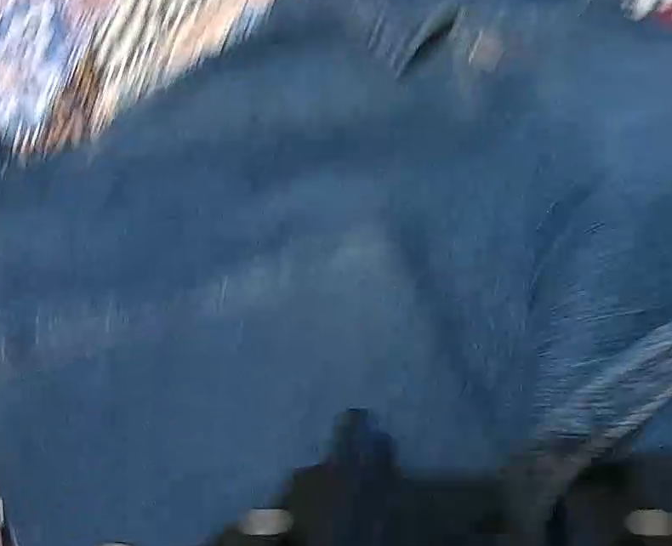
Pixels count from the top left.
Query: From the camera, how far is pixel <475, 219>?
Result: About 182 millimeters.
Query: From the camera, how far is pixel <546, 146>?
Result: About 194 millimeters.
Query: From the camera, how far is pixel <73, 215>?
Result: About 200 millimeters.
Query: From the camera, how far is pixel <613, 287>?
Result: About 153 millimeters.
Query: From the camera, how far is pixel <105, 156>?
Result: About 216 millimeters.
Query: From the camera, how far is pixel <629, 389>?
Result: About 136 millimeters.
